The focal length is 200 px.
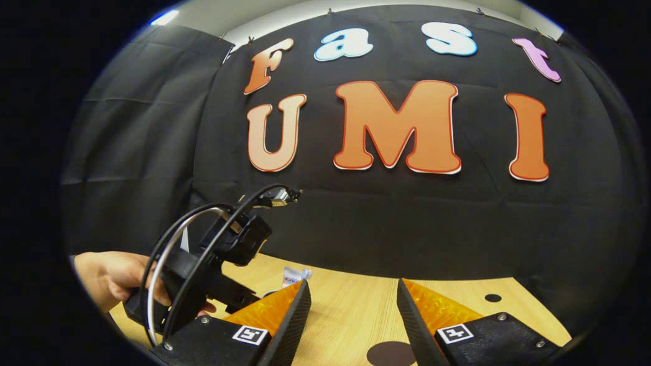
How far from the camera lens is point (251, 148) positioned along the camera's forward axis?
743mm

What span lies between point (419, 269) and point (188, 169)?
102.9 cm

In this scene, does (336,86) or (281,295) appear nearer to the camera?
(281,295)

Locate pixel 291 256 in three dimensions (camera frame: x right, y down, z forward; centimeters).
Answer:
(-13.8, 31.7, 70.5)

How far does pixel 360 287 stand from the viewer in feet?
1.67

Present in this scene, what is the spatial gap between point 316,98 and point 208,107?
1.944 feet

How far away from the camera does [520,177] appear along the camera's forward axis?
1.084 ft

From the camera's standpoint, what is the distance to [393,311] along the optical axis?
369 mm

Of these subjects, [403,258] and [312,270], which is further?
[312,270]

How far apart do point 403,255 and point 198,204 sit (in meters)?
0.87

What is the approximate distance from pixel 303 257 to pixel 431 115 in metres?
0.67

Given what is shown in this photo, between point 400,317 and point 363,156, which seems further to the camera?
point 363,156

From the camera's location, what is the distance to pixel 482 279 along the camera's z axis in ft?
1.35

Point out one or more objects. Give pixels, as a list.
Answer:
- white toothpaste tube (295, 274)

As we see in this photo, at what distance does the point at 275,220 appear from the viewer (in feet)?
2.35

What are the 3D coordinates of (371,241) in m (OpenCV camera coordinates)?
(0.135, 0.198, 0.556)

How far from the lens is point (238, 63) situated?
776mm

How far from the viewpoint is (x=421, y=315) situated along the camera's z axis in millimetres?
76
